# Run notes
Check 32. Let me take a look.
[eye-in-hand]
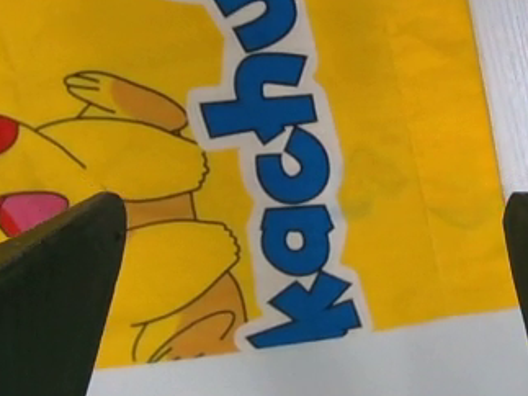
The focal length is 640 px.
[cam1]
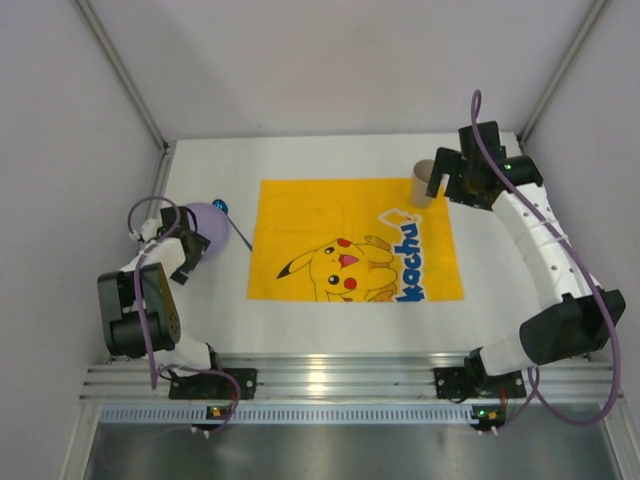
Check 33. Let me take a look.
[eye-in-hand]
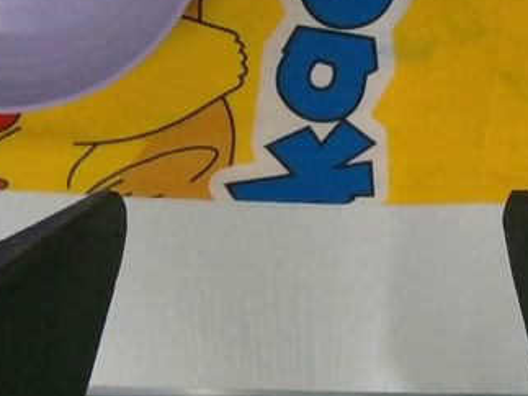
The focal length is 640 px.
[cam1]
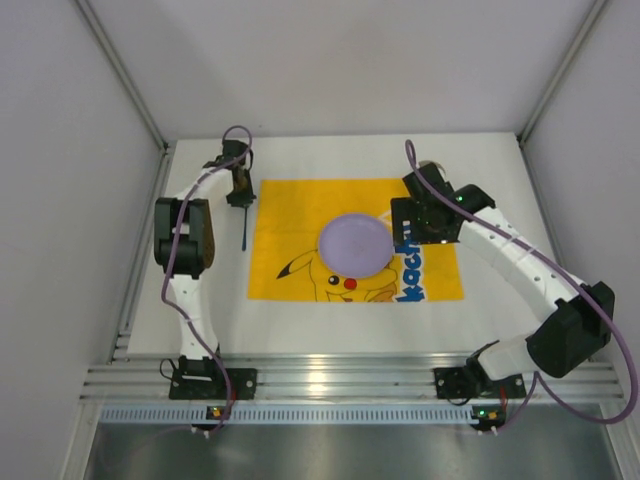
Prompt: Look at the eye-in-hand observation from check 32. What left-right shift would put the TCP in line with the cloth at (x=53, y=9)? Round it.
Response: Left 6 in

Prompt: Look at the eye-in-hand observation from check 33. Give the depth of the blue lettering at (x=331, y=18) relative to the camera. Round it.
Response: 11 in

